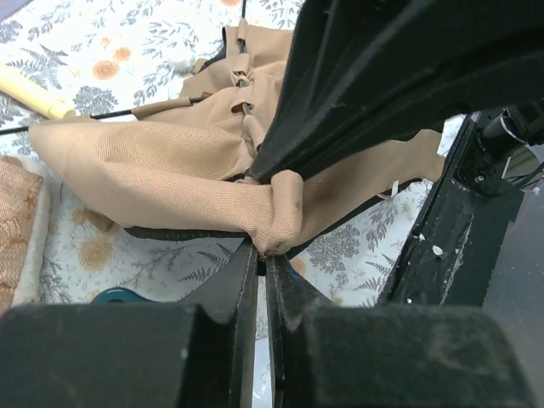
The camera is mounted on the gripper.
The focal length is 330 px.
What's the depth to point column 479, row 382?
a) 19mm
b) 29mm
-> b
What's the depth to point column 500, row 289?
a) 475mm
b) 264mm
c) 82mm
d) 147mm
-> a
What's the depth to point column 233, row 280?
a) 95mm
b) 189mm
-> a
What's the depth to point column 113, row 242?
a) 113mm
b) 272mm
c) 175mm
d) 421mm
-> d
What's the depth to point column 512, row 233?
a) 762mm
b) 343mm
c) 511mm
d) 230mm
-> c
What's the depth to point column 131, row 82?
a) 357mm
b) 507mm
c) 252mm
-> b
